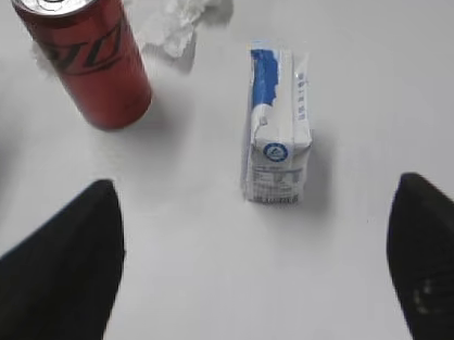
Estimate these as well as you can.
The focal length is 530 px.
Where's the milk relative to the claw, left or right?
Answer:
right
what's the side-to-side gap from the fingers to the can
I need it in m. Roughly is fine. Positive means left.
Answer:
+0.09
